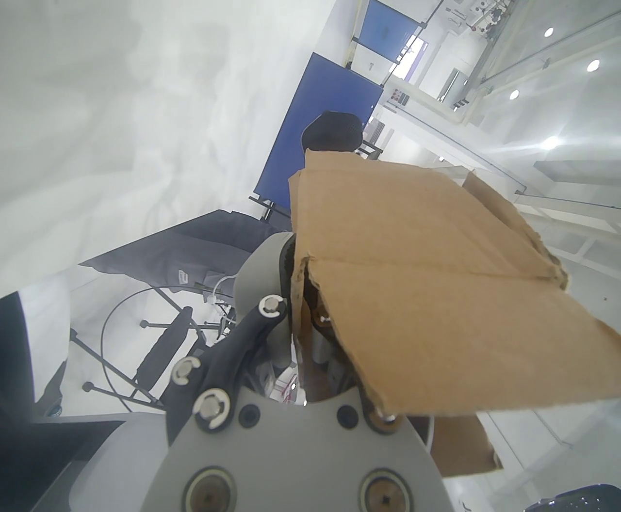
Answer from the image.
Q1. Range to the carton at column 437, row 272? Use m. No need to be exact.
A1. 0.09 m

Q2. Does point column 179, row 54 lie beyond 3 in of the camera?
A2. yes

